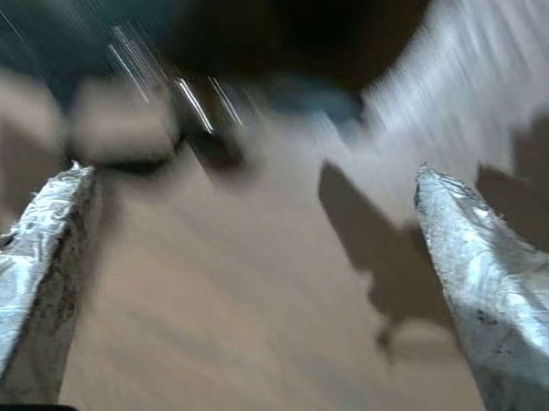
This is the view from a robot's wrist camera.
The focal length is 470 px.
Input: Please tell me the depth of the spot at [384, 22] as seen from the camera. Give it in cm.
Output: I'd say 24 cm.
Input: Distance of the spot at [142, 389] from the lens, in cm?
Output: 35 cm, roughly.
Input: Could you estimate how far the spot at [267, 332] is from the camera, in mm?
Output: Close to 299 mm.
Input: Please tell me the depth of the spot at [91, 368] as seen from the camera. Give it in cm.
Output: Roughly 37 cm.
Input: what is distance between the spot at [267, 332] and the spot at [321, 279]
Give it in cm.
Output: That's roughly 5 cm.
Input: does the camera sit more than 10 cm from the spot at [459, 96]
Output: yes
